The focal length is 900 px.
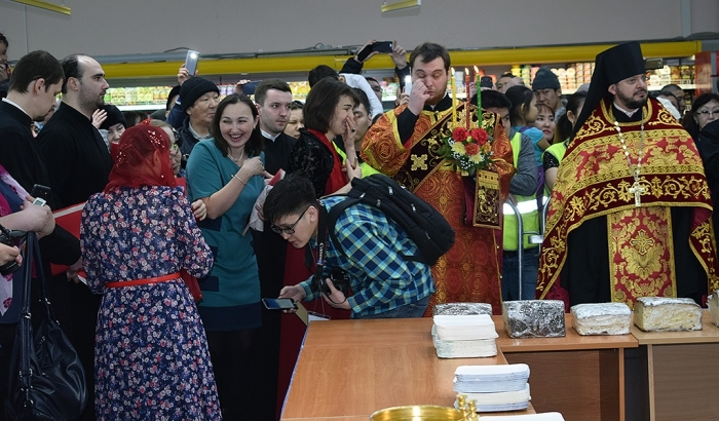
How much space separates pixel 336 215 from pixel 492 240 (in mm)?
1331

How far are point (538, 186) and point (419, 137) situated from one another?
5.80 ft

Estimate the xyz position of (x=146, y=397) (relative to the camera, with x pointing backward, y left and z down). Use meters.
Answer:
(-3.60, 0.85, 0.75)

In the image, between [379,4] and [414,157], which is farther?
[379,4]

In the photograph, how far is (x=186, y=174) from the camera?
14.7ft

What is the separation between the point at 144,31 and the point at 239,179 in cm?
744

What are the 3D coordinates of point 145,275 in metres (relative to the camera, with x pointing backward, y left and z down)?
(-3.61, 0.86, 0.26)

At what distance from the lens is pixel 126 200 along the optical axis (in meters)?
3.59

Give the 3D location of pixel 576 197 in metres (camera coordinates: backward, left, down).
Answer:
(-4.36, -1.05, -0.06)

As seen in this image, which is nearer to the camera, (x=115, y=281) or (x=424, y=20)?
(x=115, y=281)

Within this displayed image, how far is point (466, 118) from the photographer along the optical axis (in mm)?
4566

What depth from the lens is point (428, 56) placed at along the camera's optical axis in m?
4.51

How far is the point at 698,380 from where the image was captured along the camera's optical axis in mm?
3258

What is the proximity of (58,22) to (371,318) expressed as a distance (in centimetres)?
884

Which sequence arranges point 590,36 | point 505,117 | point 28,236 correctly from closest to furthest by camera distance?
point 28,236 → point 505,117 → point 590,36

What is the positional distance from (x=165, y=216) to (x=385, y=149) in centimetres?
126

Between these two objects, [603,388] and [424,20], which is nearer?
[603,388]

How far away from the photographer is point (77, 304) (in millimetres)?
4301

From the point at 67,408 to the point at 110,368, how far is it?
1.39 ft

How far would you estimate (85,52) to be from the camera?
1105 centimetres

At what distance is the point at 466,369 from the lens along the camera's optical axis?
2.49 m

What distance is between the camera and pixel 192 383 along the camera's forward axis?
366 cm

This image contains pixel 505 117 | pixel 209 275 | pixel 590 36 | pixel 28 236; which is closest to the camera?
pixel 28 236
